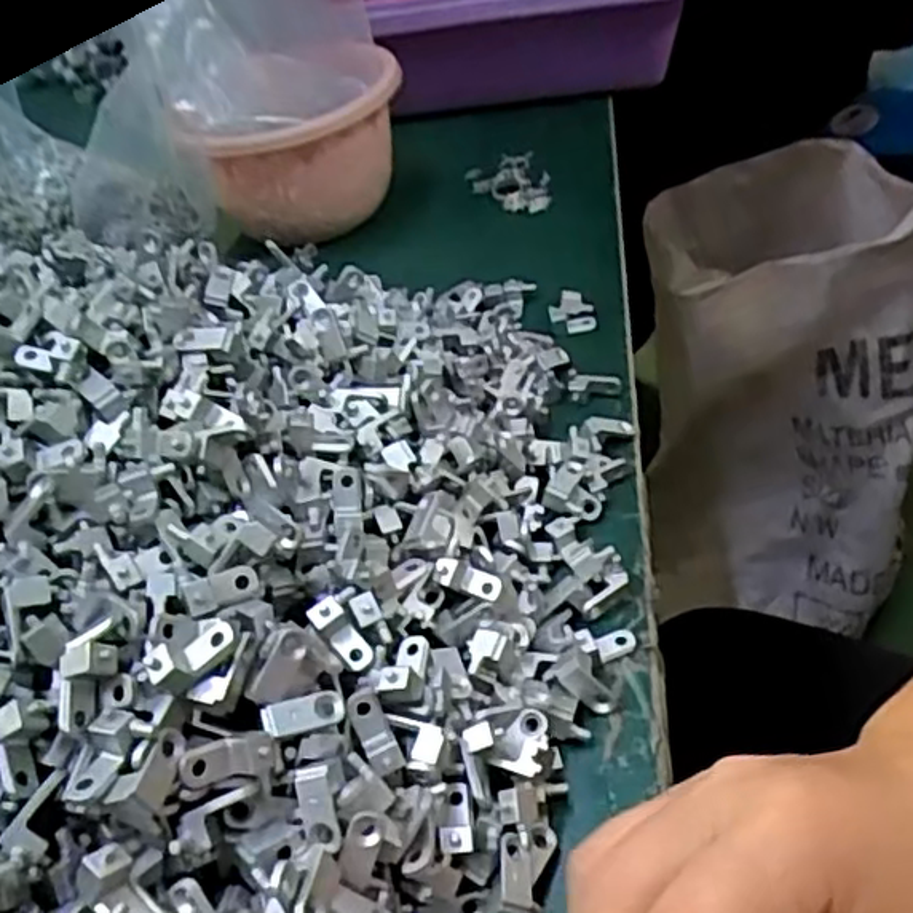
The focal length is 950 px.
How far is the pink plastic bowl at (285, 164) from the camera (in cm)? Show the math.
Opposite edges: (207, 175), (401, 70)
Physical size ≈ 14.0 cm
Size in the image = √((401 − 207)² + (175 − 70)²) = 221 px
Distance from the camera = focal length × physical size / size in the image = 950 × 14.0 / 221 = 60.2 cm
